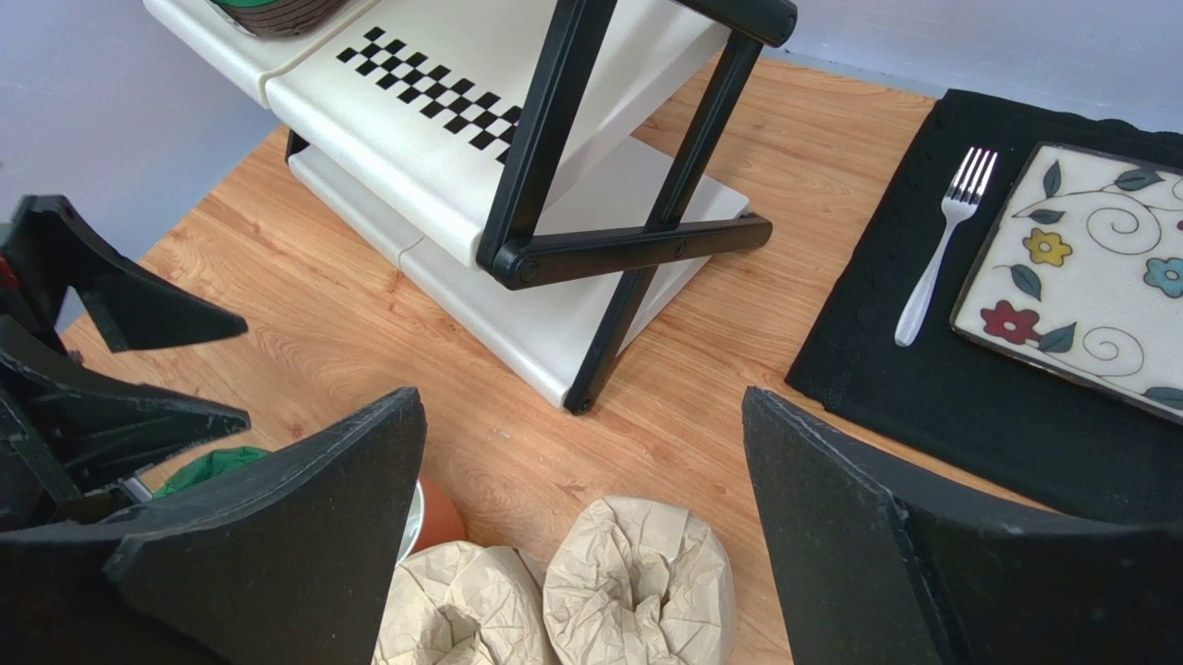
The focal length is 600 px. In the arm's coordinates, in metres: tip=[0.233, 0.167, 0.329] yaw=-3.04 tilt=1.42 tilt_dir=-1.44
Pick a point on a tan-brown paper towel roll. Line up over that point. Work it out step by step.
Tan-brown paper towel roll: pixel (639, 592)
Where the gripper would land: (651, 550)
Gap right in the image ≈ -0.010 m
Gap up in the image ≈ -0.017 m
Image right, in the arm's axes = (cos(yaw), sin(yaw)) = (cos(-3.04), sin(-3.04)) = (-0.995, -0.101)
Image up, in the arm's axes = (-sin(yaw), cos(yaw)) = (0.101, -0.995)
Move = gap right × image right + gap up × image up = -0.010 × (-0.995, -0.101) + (-0.017) × (0.101, -0.995) = (0.008, 0.018) m
New position = tip + move = (0.233, 0.167) + (0.008, 0.018) = (0.241, 0.185) m
Length of the move = √(0.008² + 0.018²) = 0.01970 m
Lined up to begin with (within 0.02 m)? 0.01970 < 0.02, so yes
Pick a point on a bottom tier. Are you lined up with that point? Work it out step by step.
Bottom tier: pixel (536, 324)
Where the gripper would land: (651, 550)
Gap right in the image ≈ -0.095 m
Gap up in the image ≈ 0.204 m
Image right, in the arm's axes = (cos(yaw), sin(yaw)) = (cos(-3.04), sin(-3.04)) = (-0.995, -0.101)
Image up, in the arm's axes = (-sin(yaw), cos(yaw)) = (0.101, -0.995)
Move = gap right × image right + gap up × image up = -0.095 × (-0.995, -0.101) + 0.204 × (0.101, -0.995) = (0.115, -0.193) m
New position = tip + move = (0.233, 0.167) + (0.115, -0.193) = (0.348, -0.026) m
Length of the move = √(0.115² + (-0.193)²) = 0.225 m
Lined up (within 0.02 m)? 0.225 ≥ 0.02, so no
